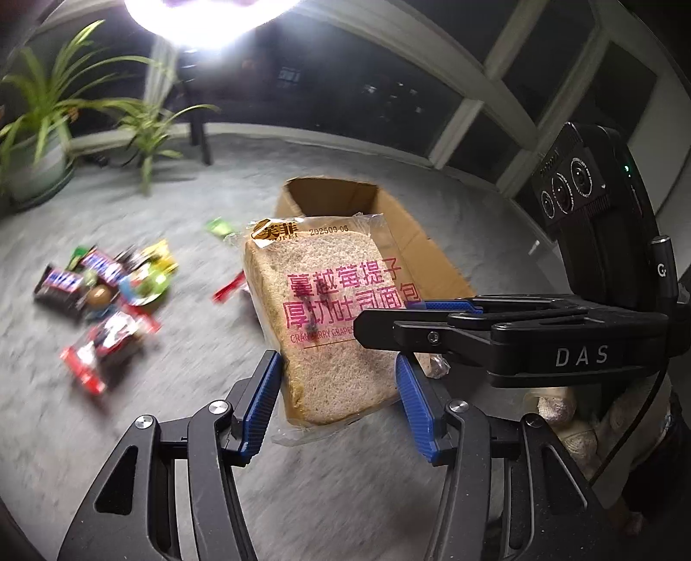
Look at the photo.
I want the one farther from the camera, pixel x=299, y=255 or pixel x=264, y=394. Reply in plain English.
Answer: Pixel x=299, y=255 is the more distant one.
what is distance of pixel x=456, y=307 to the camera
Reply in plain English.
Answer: Depth: 13.9cm.
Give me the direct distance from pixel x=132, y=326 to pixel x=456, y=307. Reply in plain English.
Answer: approx 24.2cm
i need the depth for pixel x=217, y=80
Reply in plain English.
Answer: Estimated at 37.7cm.
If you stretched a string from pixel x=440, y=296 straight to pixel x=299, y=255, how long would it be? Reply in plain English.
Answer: Somewhere around 25.4cm.
